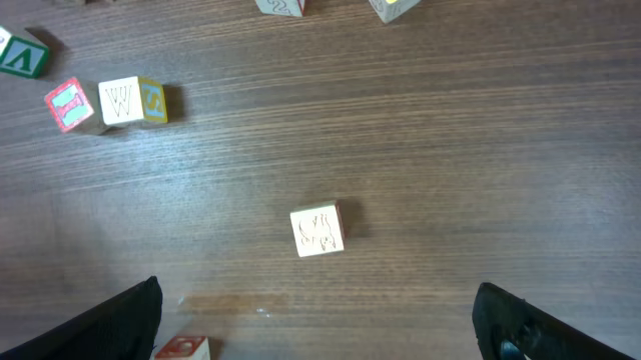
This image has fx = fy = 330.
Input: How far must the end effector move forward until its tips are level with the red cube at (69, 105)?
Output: 154 mm
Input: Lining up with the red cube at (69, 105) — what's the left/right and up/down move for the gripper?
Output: left: 175 mm, up: 25 mm
